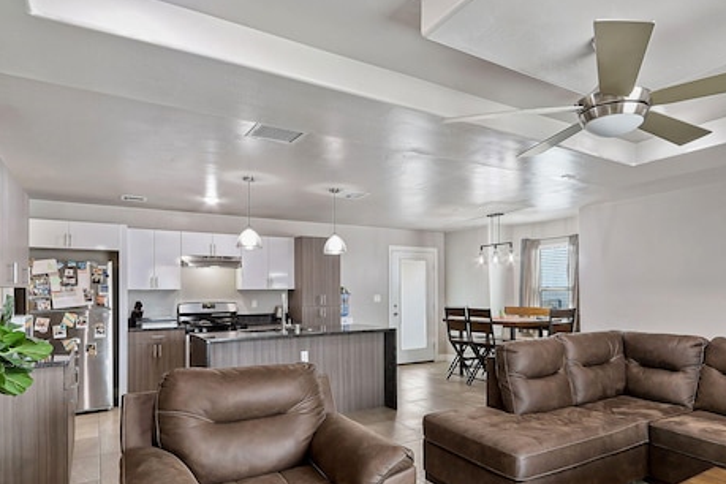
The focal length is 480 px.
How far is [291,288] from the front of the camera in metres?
7.16

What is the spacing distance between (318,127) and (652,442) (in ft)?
10.0

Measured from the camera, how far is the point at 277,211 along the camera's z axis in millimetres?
6855

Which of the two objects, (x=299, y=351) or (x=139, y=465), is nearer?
(x=139, y=465)

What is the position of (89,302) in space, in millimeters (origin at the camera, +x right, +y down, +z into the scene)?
(-2990, 696, 5587)

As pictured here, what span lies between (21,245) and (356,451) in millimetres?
3114

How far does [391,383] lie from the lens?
535cm

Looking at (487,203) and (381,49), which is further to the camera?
(487,203)

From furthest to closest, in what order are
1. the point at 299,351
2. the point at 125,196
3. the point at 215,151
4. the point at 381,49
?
the point at 125,196 > the point at 299,351 > the point at 215,151 > the point at 381,49

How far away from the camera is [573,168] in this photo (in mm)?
4090

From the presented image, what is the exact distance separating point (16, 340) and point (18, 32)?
4.44 ft

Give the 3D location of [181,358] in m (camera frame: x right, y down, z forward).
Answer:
(-2.25, 1.47, 6.15)

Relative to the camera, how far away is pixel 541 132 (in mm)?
3261

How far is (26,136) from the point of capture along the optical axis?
372cm

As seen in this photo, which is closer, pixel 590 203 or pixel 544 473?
pixel 544 473

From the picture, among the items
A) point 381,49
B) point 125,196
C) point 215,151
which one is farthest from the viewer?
point 125,196

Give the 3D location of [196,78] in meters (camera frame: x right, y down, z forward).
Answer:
(-0.78, -0.78, 2.46)

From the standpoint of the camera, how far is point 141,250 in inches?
248

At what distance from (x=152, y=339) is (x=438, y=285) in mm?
4952

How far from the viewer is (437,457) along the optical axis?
312 centimetres

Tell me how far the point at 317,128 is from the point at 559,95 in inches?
60.4

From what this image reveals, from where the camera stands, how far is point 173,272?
643 cm

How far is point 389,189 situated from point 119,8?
346 cm
